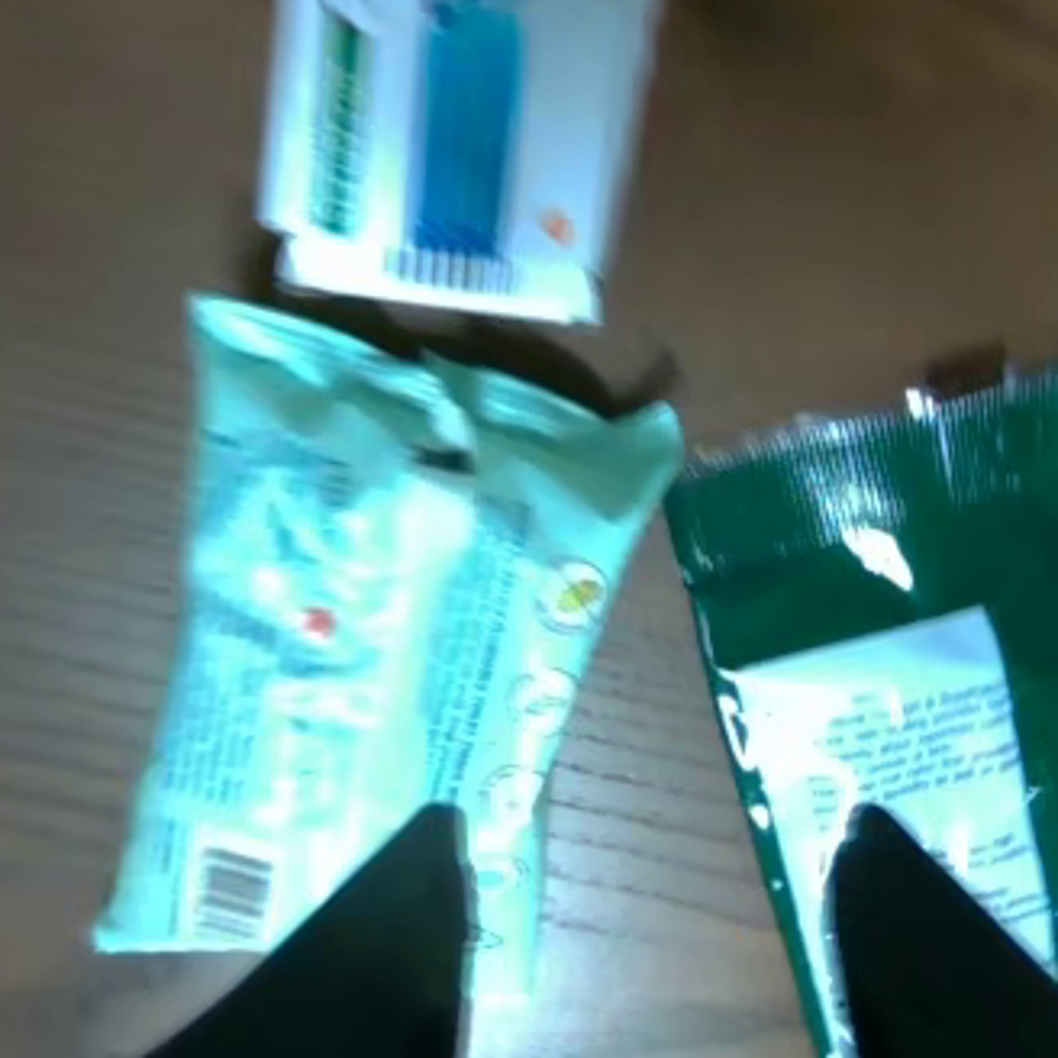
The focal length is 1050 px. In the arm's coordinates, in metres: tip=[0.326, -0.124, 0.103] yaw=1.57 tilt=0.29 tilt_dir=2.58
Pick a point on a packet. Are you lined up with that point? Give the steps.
Packet: pixel (462, 24)
Spot straight below the gripper: (558, 589)
Gap right in the image: about -0.014 m
Gap up in the image: about 0.088 m
Image right, in the arm's axes = (cos(yaw), sin(yaw)) = (cos(1.57), sin(1.57)) = (0.001, 1.000)
Image up, in the arm's axes = (-sin(yaw), cos(yaw)) = (-1.000, 0.001)
Move = gap right * image right + gap up * image up = -0.014 * (0.001, 1.000) + 0.088 * (-1.000, 0.001) = (-0.088, -0.014) m
Target = tip + move = (0.326, -0.124) + (-0.088, -0.014) = (0.238, -0.138) m
Distance to move = sqrt((-0.088)^2 + (-0.014)^2) = 0.089 m
Lined up (within 0.02 m)? 0.089 >= 0.02, so no
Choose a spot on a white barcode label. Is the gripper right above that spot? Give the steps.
White barcode label: pixel (233, 875)
Spot straight below the gripper: (558, 589)
Gap right in the image: about -0.058 m
Gap up in the image: about -0.056 m
Image right, in the arm's axes = (cos(yaw), sin(yaw)) = (cos(1.57), sin(1.57)) = (0.001, 1.000)
Image up, in the arm's axes = (-sin(yaw), cos(yaw)) = (-1.000, 0.001)
Move = gap right * image right + gap up * image up = -0.058 * (0.001, 1.000) + (-0.056) * (-1.000, 0.001) = (0.056, -0.058) m
Target = tip + move = (0.326, -0.124) + (0.056, -0.058) = (0.382, -0.182) m
Distance to move = sqrt(0.056^2 + (-0.058)^2) = 0.081 m
Lined up (within 0.02 m)? 0.081 >= 0.02, so no
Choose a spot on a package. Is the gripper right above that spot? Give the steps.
Package: pixel (1024, 572)
Spot straight below the gripper: (558, 589)
Gap right in the image: about 0.092 m
Gap up in the image: about -0.005 m
Image right, in the arm's axes = (cos(yaw), sin(yaw)) = (cos(1.57), sin(1.57)) = (0.001, 1.000)
Image up, in the arm's axes = (-sin(yaw), cos(yaw)) = (-1.000, 0.001)
Move = gap right * image right + gap up * image up = 0.092 * (0.001, 1.000) + (-0.005) * (-1.000, 0.001) = (0.005, 0.092) m
Target = tip + move = (0.326, -0.124) + (0.005, 0.092) = (0.331, -0.032) m
Distance to move = sqrt(0.005^2 + 0.092^2) = 0.092 m
Lined up (within 0.02 m)? 0.092 >= 0.02, so no
